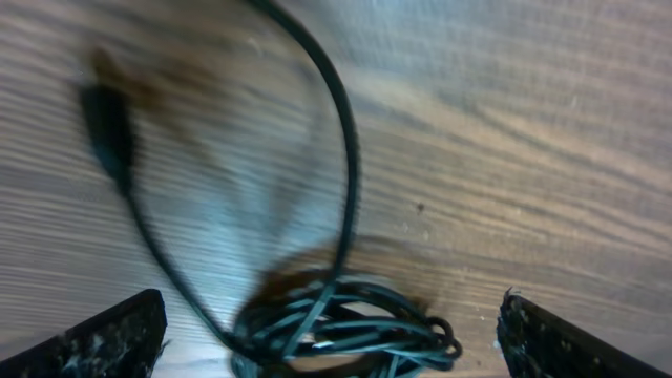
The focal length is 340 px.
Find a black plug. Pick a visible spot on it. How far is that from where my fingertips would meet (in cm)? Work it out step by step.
Where the fingertips would meet: pixel (333, 310), depth ≈ 9.5 cm
Black plug: pixel (103, 101), depth ≈ 12.4 cm
Ahead = object depth - fingertip depth = 12.4 - 9.5 = 2.9 cm
Right of the fingertips ≈ -8.5 cm
Down from the fingertips ≈ -6.6 cm
Total distance = sqrt(ahead^2 + right^2 + down^2) = sqrt(2.9^2 + (-8.5)^2 + (-6.6)^2) = 11.1 cm
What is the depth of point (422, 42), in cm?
12.9
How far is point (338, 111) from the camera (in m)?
0.137
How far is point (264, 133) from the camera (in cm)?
13.8
